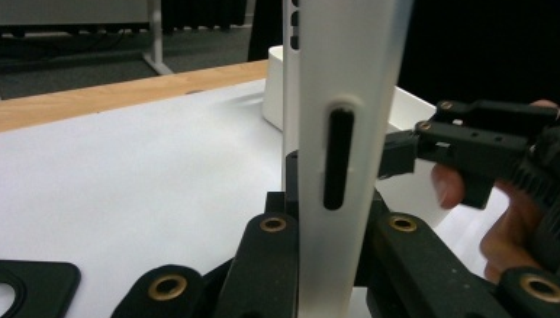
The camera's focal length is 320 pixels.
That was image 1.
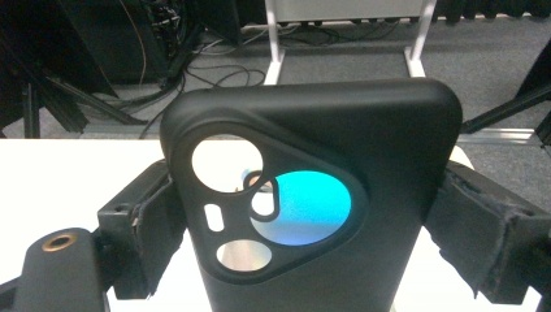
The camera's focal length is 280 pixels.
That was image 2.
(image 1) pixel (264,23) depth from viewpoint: 1440 mm
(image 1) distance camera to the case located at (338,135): 55 mm
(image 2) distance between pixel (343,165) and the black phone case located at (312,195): 13 mm
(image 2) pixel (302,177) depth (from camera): 78 mm
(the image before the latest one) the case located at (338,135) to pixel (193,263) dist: 231 mm
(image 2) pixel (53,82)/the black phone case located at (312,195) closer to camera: The black phone case located at (312,195)
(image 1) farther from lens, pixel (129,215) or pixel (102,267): Pixel (129,215)
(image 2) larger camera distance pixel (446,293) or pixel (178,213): Pixel (446,293)
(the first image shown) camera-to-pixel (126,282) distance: 230 mm
